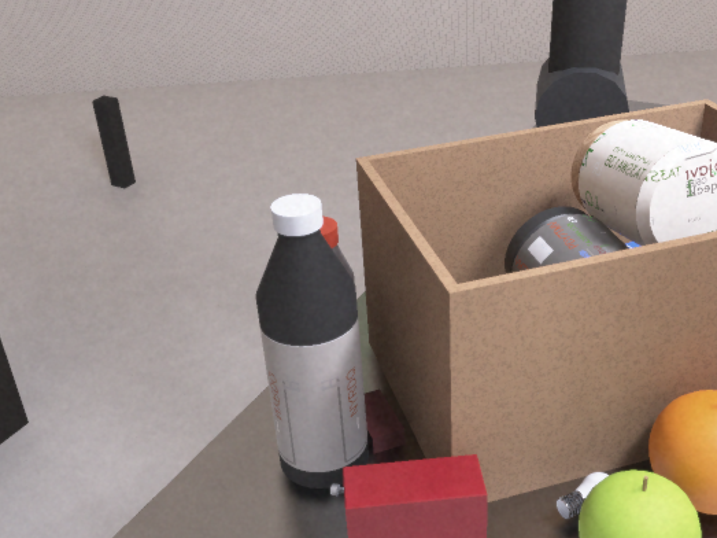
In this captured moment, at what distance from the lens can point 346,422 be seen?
22.72 inches

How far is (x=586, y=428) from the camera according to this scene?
56.8cm

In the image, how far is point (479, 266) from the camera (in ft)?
2.369

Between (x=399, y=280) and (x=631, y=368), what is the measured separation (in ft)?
0.528

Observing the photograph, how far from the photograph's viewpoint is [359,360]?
22.59 inches

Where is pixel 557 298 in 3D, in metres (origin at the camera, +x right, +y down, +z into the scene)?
(0.116, 0.017, 0.508)

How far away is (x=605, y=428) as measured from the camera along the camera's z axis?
0.573 metres

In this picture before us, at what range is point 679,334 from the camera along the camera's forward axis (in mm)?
549

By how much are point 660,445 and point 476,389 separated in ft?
0.409

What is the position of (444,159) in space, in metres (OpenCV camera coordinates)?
(0.066, -0.083, 0.664)

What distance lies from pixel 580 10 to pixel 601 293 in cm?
33.2

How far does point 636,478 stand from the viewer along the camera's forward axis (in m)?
0.502

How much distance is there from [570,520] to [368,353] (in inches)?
9.09

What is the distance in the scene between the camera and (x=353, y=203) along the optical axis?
117.04 inches

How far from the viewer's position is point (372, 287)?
0.684 metres

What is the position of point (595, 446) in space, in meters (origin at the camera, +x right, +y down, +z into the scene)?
(0.158, 0.118, 0.579)
